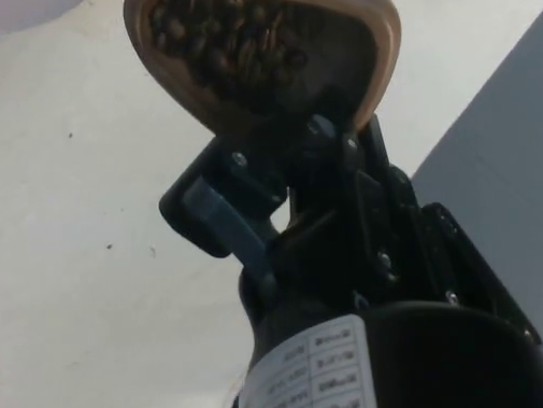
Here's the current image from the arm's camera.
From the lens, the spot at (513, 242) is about 1.312 m away.
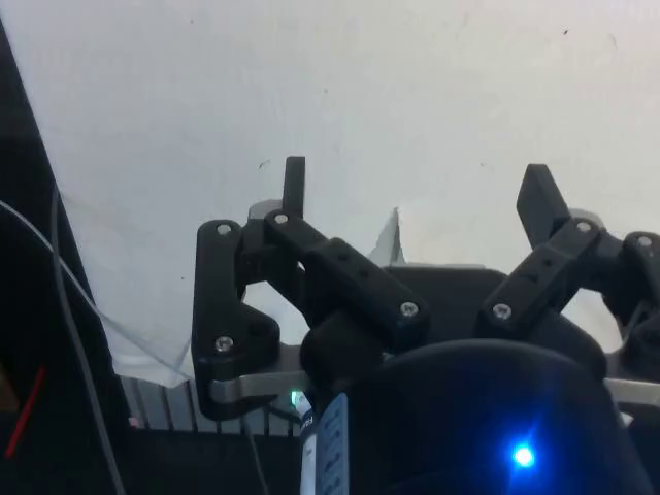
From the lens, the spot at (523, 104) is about 0.598 m away.
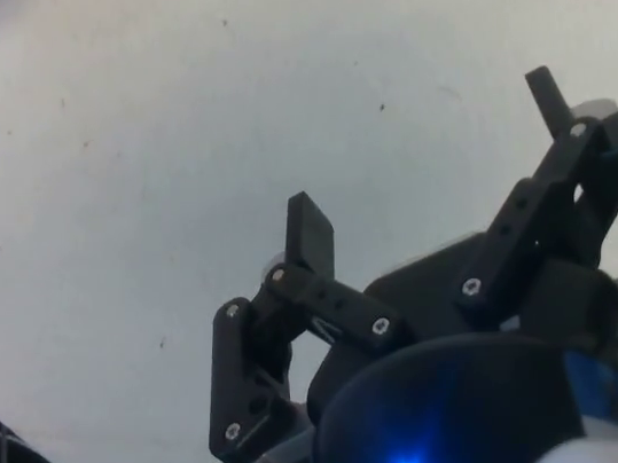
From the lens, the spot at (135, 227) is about 0.544 m away.
